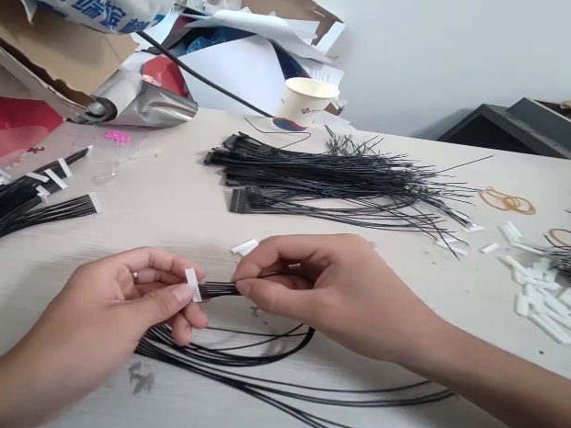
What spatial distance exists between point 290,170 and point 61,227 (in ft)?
0.868

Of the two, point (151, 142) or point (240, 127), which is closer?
point (151, 142)

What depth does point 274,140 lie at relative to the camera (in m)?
0.437

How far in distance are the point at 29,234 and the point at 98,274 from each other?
121 millimetres

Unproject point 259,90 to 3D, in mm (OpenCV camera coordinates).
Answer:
(-52, -345, 619)

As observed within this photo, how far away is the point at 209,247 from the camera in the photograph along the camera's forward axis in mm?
259

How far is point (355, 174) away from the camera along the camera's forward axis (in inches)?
15.86

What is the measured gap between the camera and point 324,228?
1.101 ft

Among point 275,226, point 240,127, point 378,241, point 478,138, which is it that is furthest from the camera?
point 478,138

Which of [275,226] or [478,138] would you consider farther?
[478,138]

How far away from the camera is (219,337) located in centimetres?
21.3

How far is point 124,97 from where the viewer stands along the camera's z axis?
1.074 ft

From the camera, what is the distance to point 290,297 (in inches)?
6.80

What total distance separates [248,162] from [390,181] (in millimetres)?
172

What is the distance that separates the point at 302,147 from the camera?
44.6 centimetres

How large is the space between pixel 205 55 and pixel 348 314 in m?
0.642

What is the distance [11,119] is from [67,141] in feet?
0.255

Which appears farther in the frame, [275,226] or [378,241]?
[378,241]

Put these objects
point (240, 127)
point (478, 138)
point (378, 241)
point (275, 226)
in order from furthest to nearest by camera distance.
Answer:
point (478, 138) → point (240, 127) → point (378, 241) → point (275, 226)

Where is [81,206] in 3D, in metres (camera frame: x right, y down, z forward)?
(-0.176, -0.008, 0.222)

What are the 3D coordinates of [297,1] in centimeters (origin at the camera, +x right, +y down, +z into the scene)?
(3.3, -75.5, 79.9)

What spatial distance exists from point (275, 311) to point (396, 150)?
40.7cm

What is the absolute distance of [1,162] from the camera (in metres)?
0.219
